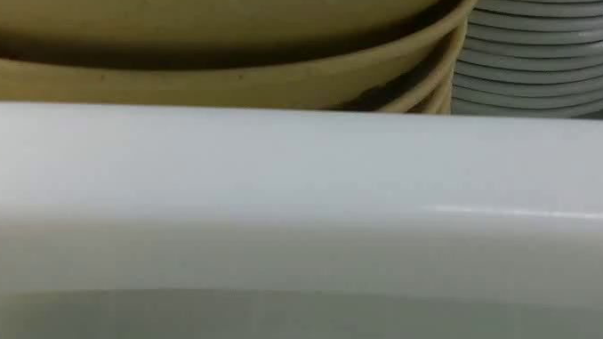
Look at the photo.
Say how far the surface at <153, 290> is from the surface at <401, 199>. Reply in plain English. I'd say 1.8 in.
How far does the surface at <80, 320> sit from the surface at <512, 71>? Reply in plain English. Straight line: 10.1 in.
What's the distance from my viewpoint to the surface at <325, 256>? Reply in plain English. That's 5.0 in.
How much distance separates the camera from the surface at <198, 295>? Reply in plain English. Maybe 5.3 in.
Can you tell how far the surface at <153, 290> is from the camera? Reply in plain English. It's roughly 5.4 in from the lens.
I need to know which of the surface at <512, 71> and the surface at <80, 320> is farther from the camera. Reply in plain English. The surface at <512, 71>, by depth.
